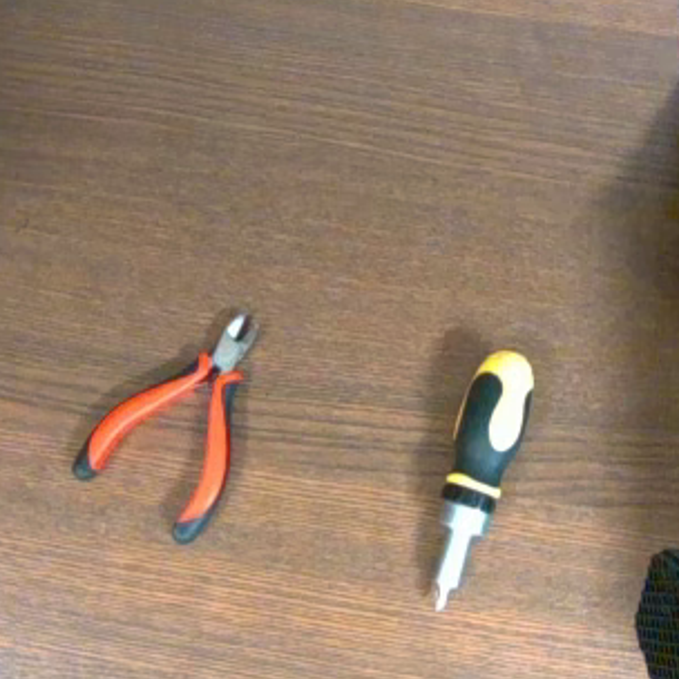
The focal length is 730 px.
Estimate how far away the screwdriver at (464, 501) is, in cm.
33.0
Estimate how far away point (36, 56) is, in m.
0.410
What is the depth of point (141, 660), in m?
0.320
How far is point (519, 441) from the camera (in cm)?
32.6
